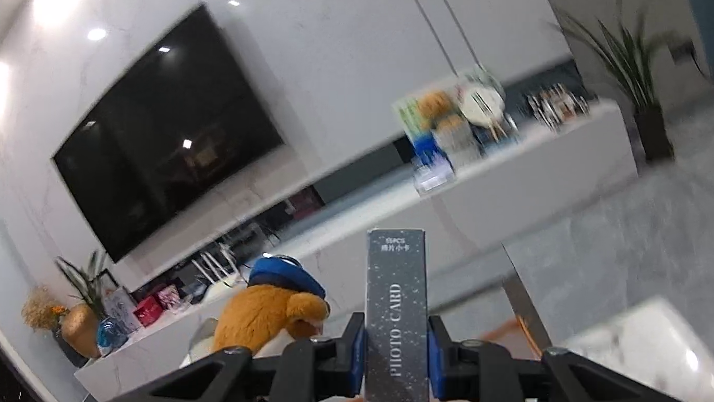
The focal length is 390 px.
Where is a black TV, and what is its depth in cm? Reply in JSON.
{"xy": [165, 131], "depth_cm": 142.2}
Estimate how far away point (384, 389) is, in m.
0.114
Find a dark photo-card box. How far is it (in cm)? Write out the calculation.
Position in the image: (397, 329)
Endpoints: (365, 328), (427, 328)
Size in the image = 427 − 365 = 62 px
True size ≈ 2.0 cm
Distance from the camera = focal length × true size ÷ size in the image = 390 × 2.0 ÷ 62 = 12.6 cm
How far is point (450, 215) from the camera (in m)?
1.410
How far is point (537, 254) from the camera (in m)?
1.283
